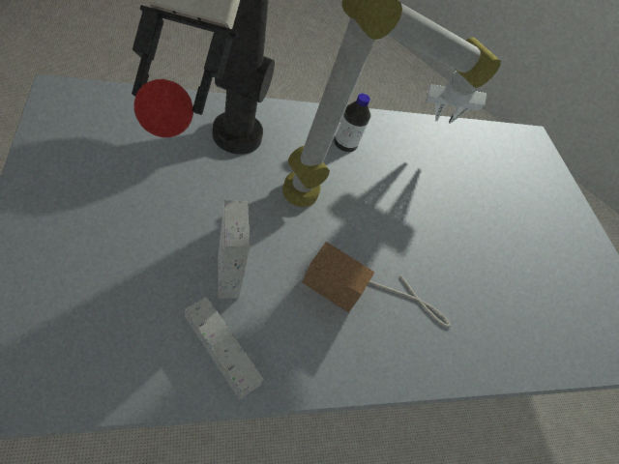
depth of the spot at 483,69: 81.0 cm
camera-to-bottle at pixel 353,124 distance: 105.3 cm
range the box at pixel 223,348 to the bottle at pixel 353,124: 61.1 cm
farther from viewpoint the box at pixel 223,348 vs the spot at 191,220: the spot at 191,220
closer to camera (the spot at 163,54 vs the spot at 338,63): the spot at 338,63
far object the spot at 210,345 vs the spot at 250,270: the spot at 250,270
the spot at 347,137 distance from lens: 108.9 cm
